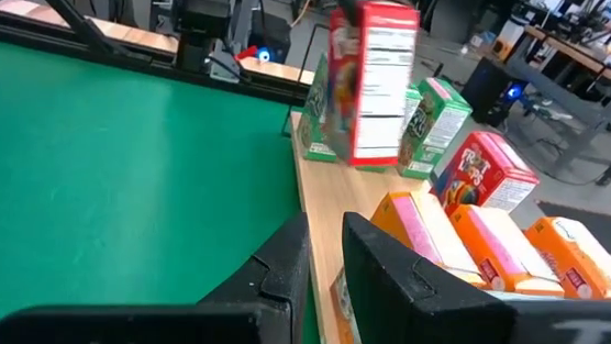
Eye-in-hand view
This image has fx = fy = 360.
* **3D dist point [375, 314] to point [467, 240] (cm):** 20.1
* **point [101, 188] to point [17, 225] straight line (cm):** 8.2
* **depth to point [17, 225] (cm):** 32.1
